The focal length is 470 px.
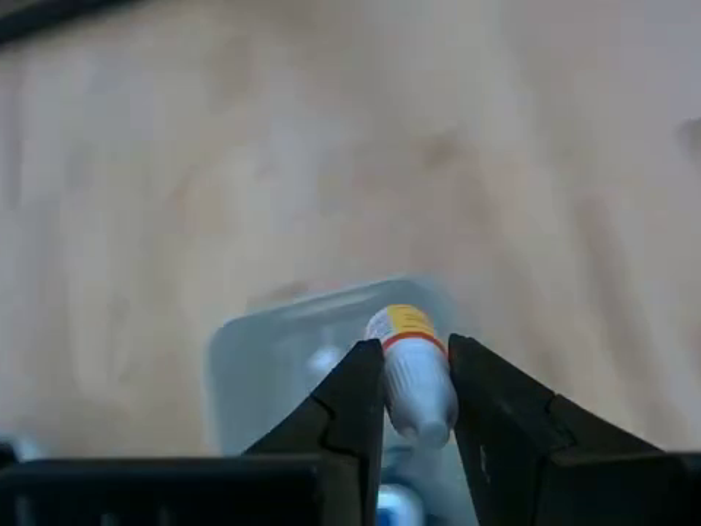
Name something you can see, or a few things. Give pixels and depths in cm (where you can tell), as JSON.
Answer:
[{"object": "yellow label", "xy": [409, 319], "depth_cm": 11.2}, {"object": "clear grey rectangular tray", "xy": [279, 358]}]

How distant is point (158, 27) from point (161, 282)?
0.723 feet

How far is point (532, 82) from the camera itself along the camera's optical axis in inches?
13.25

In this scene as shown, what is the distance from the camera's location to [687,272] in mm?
293

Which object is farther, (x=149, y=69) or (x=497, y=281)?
(x=149, y=69)

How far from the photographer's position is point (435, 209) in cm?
33.1

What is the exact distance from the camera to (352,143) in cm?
35.3

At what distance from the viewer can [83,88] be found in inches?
16.04

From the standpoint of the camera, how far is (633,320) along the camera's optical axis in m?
0.29

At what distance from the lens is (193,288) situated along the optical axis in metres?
0.35

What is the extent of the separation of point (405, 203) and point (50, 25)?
358 millimetres

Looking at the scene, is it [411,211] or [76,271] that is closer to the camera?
[411,211]

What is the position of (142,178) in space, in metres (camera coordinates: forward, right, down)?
(0.380, -0.164, -0.066)

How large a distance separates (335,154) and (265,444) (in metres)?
0.31

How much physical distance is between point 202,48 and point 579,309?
35.2cm

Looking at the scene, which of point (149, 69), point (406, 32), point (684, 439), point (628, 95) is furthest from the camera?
point (149, 69)

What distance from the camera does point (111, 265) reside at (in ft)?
1.21

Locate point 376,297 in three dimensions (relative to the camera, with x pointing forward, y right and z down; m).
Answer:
(0.326, 0.018, 0.024)
